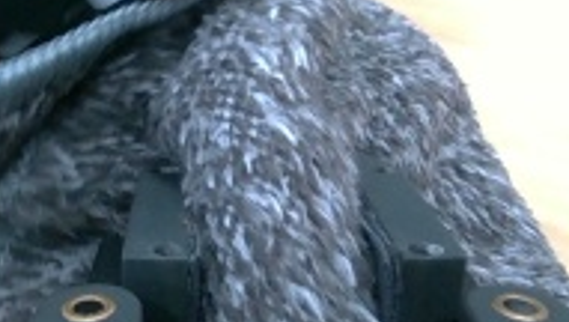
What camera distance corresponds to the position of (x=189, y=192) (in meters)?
0.081

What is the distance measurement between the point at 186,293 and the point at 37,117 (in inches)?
1.52

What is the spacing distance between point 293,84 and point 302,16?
0.013m

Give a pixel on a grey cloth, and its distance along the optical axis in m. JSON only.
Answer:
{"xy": [284, 242], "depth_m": 0.074}

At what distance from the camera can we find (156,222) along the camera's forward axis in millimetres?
77

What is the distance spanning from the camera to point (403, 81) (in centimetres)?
11.1

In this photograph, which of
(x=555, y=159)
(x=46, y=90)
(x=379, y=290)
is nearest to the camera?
(x=379, y=290)

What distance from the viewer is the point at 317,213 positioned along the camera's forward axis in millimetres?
77

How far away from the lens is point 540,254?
10.7 centimetres

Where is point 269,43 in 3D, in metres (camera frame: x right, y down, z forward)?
(-0.002, -0.016, 0.087)

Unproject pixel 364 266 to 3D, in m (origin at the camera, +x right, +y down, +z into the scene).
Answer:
(0.009, 0.013, 0.078)

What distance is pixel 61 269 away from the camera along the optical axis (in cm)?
9.2

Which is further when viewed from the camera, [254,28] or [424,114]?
[424,114]

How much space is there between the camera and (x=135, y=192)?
8.4 centimetres

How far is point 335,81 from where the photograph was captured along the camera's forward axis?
9.4 cm

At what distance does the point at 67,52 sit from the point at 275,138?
0.041 metres

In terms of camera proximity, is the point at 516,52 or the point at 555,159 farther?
the point at 516,52

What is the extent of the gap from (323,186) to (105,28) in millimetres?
44
